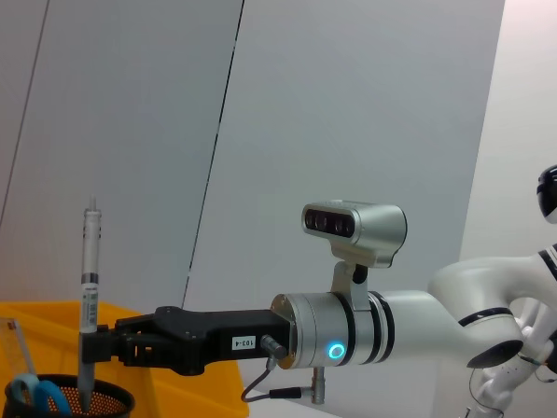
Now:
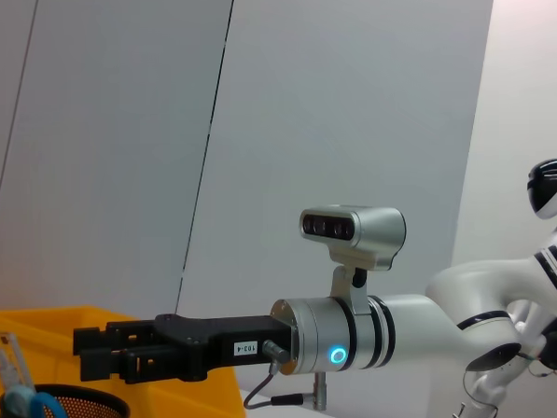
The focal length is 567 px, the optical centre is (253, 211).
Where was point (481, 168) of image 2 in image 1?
[491, 172]
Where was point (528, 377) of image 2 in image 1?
[535, 382]
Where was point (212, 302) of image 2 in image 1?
[218, 300]
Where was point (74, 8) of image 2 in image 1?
[85, 6]
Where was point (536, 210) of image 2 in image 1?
[546, 214]
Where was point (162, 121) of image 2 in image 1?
[171, 119]
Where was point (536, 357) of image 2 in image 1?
[543, 363]
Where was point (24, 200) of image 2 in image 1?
[34, 194]
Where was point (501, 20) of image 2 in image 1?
[512, 23]
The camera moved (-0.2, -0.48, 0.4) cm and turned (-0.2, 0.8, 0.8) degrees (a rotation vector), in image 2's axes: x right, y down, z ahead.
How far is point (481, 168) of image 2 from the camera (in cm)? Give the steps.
In image 1: (491, 172)
Lens distortion: small
Without the rotation = (491, 172) rotated by (0.2, -0.8, -0.8) degrees = (481, 167)
Shift in y = 167 − 168 = -1 px, too small to triangulate
Estimated depth ≈ 243.6 cm
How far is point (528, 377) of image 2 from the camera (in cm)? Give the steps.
In image 1: (535, 382)
Lens distortion: small
Without the rotation = (535, 382) rotated by (0.2, -0.8, -0.8) degrees = (527, 375)
Shift in y = 375 − 377 = -2 px, too small to triangulate
Estimated depth ≈ 235.7 cm
